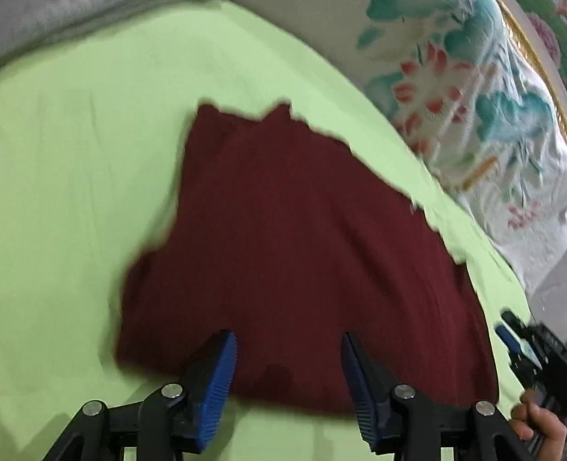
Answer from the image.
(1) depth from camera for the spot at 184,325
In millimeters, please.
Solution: 125
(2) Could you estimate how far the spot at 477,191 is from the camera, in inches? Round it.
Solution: 22
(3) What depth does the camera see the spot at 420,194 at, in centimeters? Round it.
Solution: 44
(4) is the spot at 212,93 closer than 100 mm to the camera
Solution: no
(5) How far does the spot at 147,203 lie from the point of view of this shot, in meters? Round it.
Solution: 0.15
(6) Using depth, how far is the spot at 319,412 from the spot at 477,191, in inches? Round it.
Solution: 25
